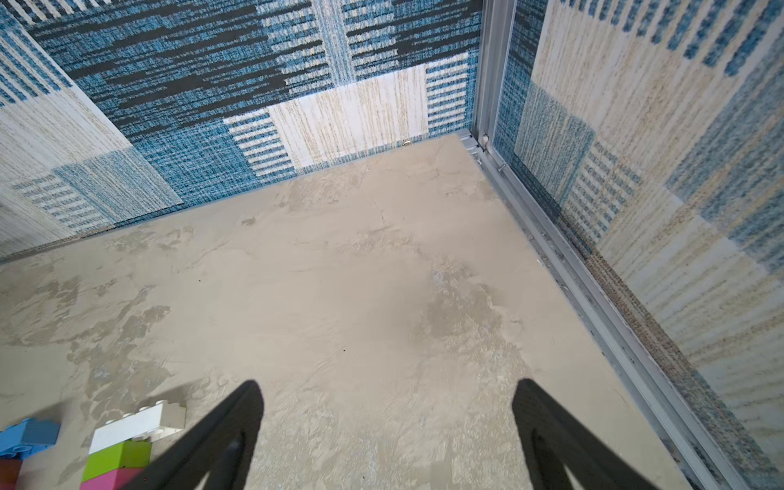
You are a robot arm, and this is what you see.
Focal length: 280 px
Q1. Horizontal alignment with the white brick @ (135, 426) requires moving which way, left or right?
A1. left

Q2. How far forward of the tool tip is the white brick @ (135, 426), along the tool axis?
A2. approximately 9.5 centimeters

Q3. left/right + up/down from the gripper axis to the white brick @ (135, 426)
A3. 23.8 centimeters to the left, then 17.2 centimeters down

